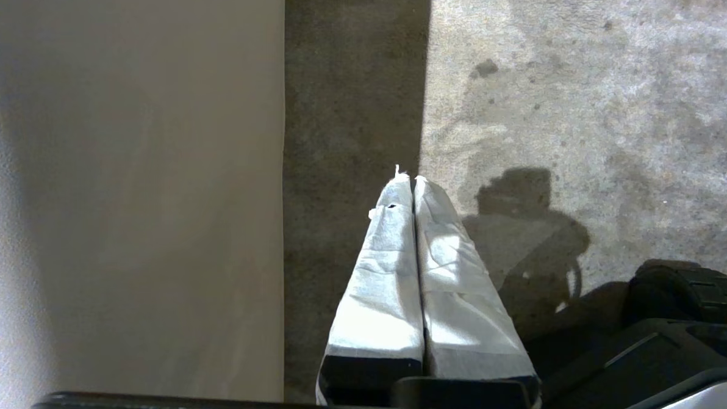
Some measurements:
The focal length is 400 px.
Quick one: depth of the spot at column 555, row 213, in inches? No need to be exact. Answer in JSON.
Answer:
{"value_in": 19}
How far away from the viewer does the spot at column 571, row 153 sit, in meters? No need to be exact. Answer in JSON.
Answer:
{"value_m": 0.47}
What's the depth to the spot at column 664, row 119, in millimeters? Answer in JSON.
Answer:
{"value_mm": 452}
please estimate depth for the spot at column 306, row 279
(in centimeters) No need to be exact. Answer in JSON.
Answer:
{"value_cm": 53}
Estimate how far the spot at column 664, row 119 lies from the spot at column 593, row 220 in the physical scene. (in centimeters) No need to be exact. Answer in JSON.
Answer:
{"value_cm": 14}
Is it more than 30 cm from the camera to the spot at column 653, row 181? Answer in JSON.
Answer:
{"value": true}
